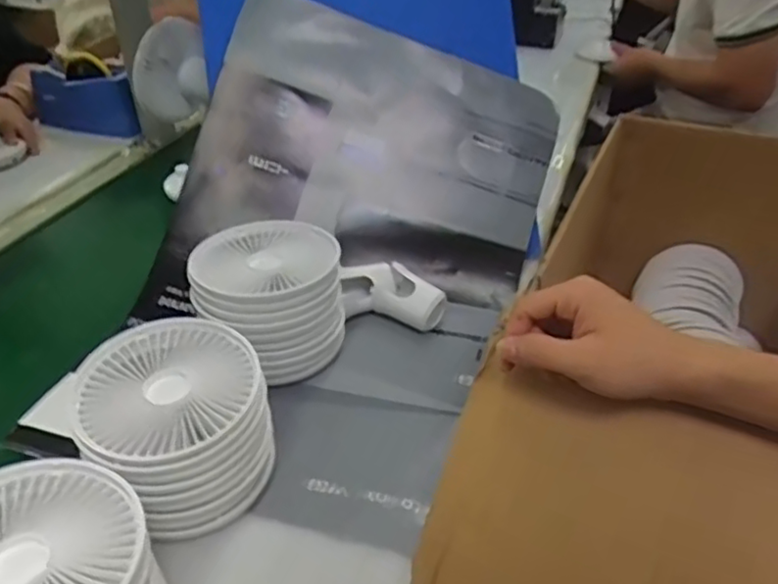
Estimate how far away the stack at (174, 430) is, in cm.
50.9
